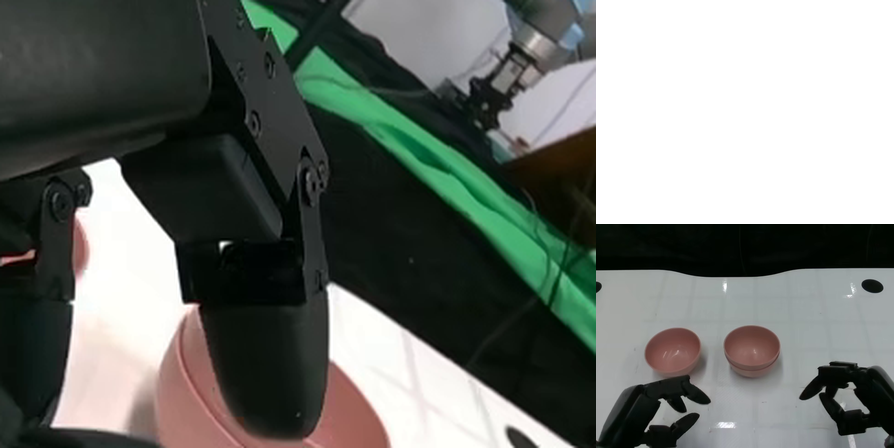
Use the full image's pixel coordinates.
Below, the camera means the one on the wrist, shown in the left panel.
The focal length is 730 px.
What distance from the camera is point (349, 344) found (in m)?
0.606

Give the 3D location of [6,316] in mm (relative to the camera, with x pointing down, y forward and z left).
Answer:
(18, 134, 56)

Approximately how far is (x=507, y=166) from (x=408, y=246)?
1.529 feet

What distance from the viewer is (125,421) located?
0.344 meters

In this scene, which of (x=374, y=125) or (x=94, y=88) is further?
(x=374, y=125)

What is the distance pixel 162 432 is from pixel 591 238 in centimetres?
97.3

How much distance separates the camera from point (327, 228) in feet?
3.079

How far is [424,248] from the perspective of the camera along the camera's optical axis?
3.150ft

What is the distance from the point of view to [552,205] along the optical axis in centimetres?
124.7

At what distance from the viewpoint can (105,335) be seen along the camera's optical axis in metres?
0.390

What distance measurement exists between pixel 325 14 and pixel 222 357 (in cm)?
79.6

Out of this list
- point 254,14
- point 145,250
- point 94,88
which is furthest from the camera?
point 254,14

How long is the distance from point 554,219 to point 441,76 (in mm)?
964

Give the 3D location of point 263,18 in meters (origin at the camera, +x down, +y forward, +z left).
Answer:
(-0.253, 0.934, 0.046)

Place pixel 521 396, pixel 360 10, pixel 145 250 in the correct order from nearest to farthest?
pixel 145 250
pixel 521 396
pixel 360 10

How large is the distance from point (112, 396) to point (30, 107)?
0.309 metres

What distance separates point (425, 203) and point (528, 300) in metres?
0.202

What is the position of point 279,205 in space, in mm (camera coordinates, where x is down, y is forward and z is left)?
(-3, 138, 4)

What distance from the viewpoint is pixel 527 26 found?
1320mm

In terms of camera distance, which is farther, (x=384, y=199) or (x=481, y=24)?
(x=481, y=24)

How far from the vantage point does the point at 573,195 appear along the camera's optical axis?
1.201 metres

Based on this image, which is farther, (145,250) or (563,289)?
(563,289)

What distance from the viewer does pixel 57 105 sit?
71 millimetres
